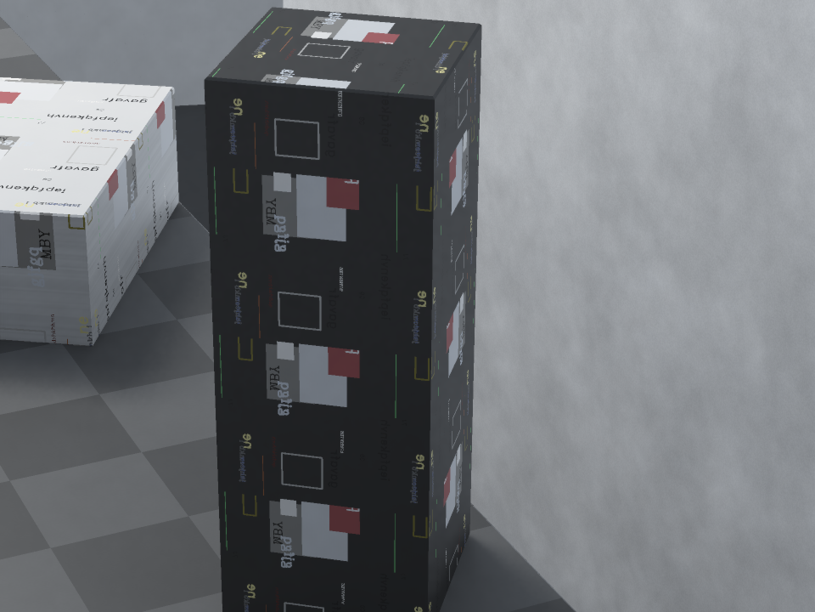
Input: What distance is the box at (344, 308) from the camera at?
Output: The camera is 687 mm from the box at (344, 308).
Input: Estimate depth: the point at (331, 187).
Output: Its depth is about 670 mm.
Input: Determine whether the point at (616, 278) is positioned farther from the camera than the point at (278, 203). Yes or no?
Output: Yes
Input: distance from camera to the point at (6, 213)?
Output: Looks like 914 mm.
